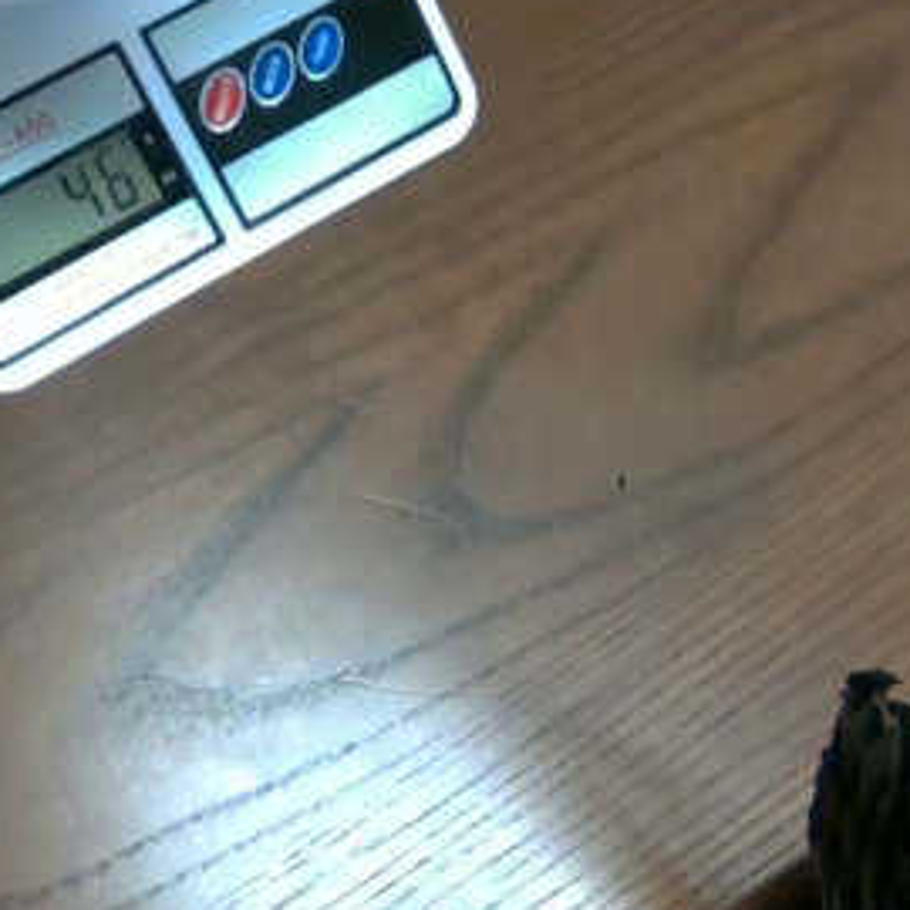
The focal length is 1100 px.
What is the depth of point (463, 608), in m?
0.31
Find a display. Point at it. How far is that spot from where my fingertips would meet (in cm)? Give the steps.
Where the fingertips would meet: pixel (308, 762), depth ≈ 9.5 cm
Display: pixel (96, 190), depth ≈ 27.1 cm
Ahead = object depth - fingertip depth = 27.1 - 9.5 = 17.6 cm
Right of the fingertips ≈ -5.4 cm
Down from the fingertips ≈ -7.9 cm
Straight-line distance = sqrt(ahead^2 + right^2 + down^2) = sqrt(17.6^2 + (-5.4)^2 + (-7.9)^2) = 20.0 cm
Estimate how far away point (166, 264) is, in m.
0.28
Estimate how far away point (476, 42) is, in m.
0.31
